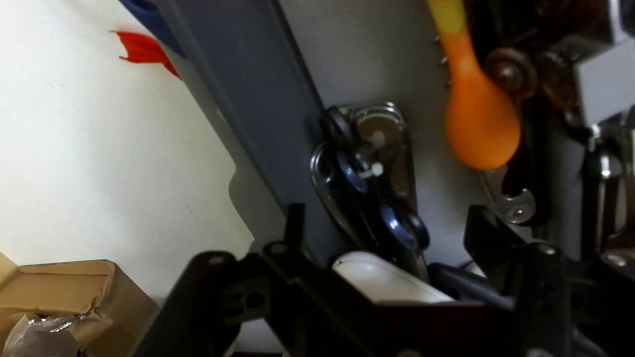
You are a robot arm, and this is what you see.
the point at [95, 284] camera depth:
33.7 centimeters
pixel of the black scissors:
[369, 208]
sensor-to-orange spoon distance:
12.8 centimeters
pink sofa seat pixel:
not in frame
